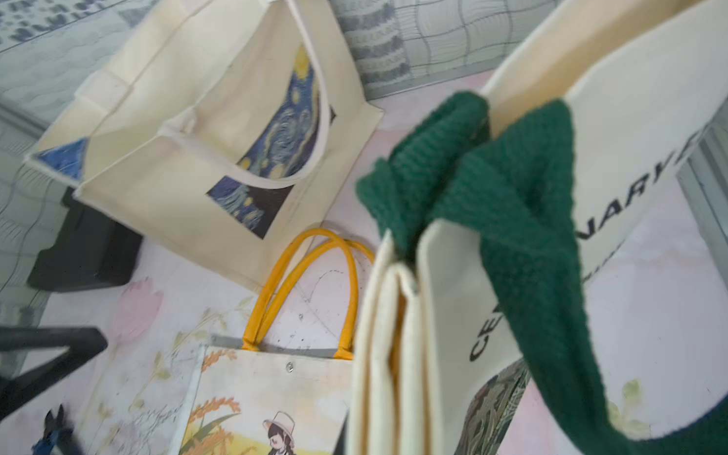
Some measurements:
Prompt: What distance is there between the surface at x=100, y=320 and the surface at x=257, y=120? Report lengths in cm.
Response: Approximately 52.7 centimetres

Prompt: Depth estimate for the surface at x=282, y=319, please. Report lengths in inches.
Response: Approximately 20.0 inches

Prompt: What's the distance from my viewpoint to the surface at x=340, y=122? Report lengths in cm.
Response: Approximately 55.7 centimetres

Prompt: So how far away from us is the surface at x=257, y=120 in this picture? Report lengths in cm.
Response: Approximately 36.8 centimetres

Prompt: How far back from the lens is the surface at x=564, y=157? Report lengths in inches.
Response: Approximately 2.6 inches

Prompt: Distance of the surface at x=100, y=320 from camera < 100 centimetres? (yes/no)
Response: Yes

